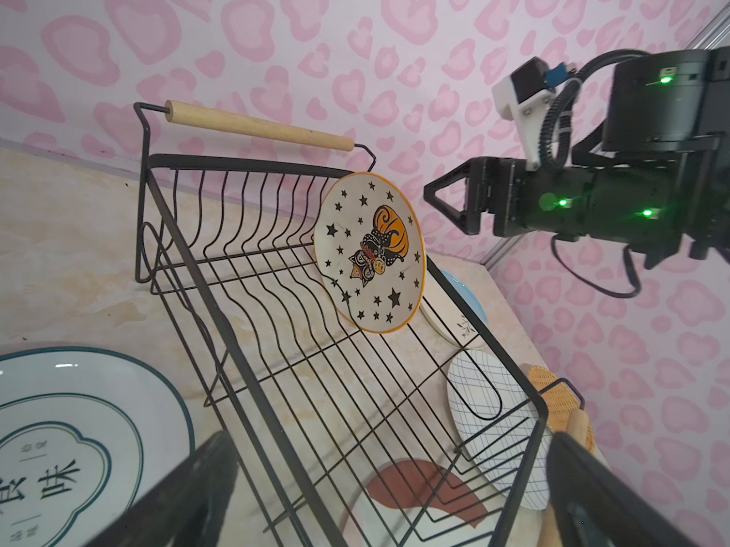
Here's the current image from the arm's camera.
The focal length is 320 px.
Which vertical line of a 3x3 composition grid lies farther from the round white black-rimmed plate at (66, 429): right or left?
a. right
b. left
a
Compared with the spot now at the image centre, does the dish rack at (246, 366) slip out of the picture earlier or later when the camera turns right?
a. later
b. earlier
b
